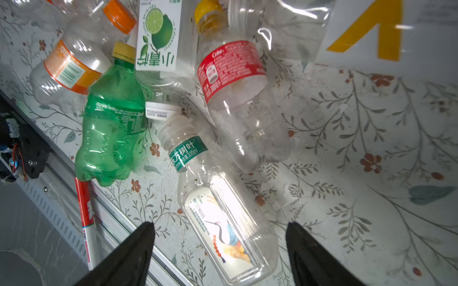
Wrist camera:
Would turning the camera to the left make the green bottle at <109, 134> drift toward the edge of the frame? no
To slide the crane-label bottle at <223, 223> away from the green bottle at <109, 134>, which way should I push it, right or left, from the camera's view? right
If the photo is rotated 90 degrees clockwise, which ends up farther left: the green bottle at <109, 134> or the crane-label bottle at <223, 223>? the crane-label bottle
